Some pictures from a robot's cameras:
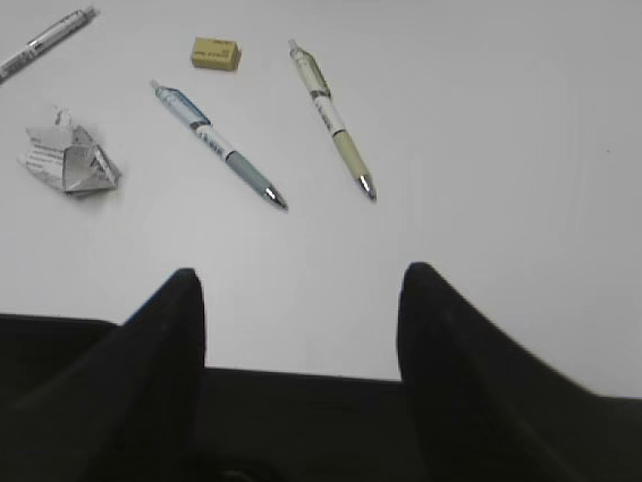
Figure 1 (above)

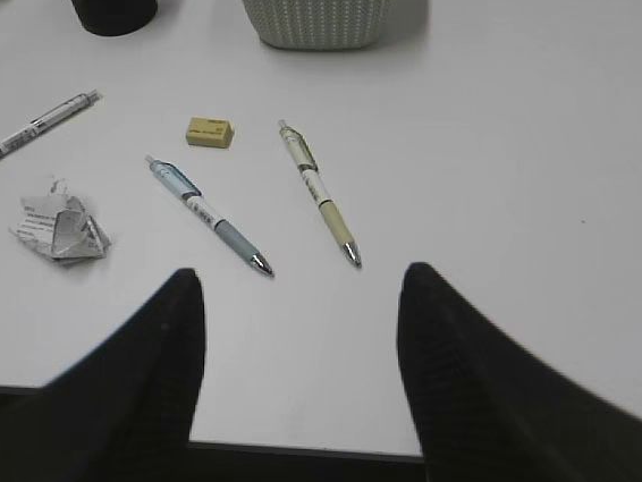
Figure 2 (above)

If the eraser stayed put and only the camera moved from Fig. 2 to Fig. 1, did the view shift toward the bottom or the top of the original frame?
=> The bottom.
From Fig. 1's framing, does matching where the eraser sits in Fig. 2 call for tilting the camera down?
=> No.
